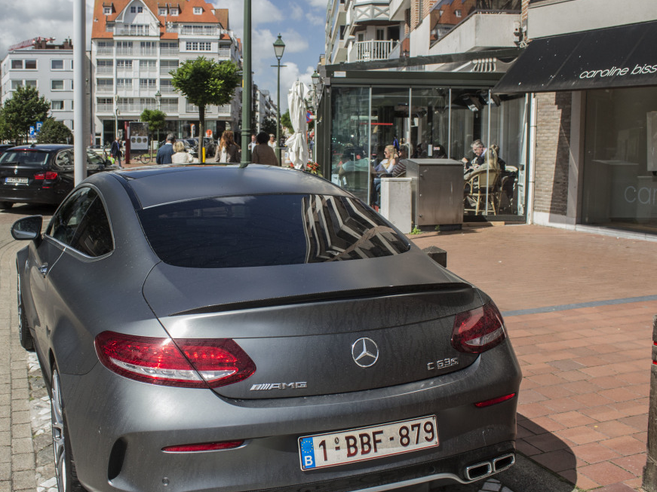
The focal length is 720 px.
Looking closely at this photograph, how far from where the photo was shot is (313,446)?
2.43 m

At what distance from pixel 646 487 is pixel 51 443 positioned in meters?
2.97

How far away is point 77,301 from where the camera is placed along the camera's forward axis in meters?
2.96

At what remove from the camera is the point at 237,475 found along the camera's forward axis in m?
2.36

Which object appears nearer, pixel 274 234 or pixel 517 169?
pixel 274 234

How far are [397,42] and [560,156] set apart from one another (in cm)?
2328

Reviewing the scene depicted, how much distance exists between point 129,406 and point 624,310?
564 centimetres

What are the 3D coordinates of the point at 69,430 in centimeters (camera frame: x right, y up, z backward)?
(-102, -72, -278)

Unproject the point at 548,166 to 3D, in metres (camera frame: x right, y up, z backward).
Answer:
(4.24, 1.55, -14.18)

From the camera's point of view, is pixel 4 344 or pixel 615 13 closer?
pixel 4 344

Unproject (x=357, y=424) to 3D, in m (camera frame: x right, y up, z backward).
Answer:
(0.10, -0.61, -2.49)

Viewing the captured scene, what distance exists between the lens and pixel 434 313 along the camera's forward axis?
2.73 metres

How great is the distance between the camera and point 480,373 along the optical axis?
2780 mm

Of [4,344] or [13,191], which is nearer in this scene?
[4,344]

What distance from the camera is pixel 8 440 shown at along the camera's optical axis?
12.7 feet

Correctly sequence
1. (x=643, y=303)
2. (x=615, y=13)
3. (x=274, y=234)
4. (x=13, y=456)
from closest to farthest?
(x=274, y=234) < (x=13, y=456) < (x=643, y=303) < (x=615, y=13)

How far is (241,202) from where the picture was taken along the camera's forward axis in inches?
132

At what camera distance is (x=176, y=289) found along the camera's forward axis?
2.56m

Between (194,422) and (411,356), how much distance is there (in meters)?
0.80

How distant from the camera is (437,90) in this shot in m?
15.5

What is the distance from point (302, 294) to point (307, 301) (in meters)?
0.03

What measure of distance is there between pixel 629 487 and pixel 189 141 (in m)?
55.4

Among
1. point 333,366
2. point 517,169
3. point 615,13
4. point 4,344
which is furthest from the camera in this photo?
point 517,169
